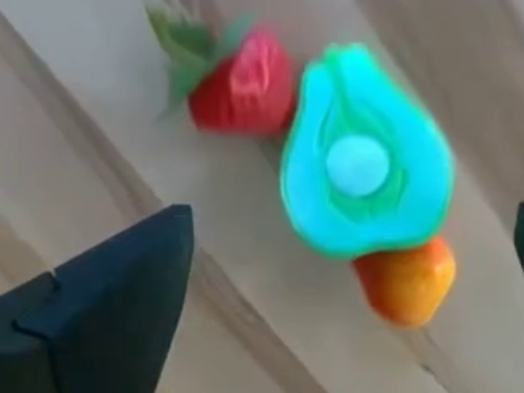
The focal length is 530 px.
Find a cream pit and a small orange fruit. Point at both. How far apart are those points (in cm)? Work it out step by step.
Cream pit: pixel (363, 170), depth ≈ 14.5 cm
Small orange fruit: pixel (402, 281), depth ≈ 15.2 cm
Offset in the image plane ≈ 3.5 cm
Depth offset = 15.2 − 14.5 = 0.7 cm
Straight-line distance = √(offset in the image plane² + depth offset²) = √(3.5² + 0.7²) = 3.6 cm
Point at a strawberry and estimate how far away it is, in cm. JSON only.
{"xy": [240, 82], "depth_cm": 13.6}
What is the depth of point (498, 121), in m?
0.17
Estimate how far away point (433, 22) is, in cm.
16.3
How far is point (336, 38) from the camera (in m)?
0.16
